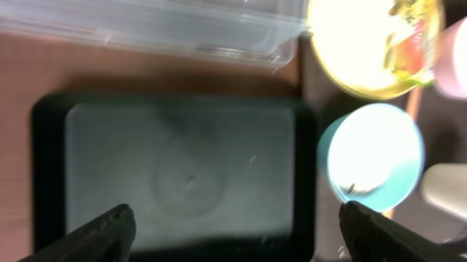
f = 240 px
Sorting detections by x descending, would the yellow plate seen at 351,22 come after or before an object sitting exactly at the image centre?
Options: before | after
before

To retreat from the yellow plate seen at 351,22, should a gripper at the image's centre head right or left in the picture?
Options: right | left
left

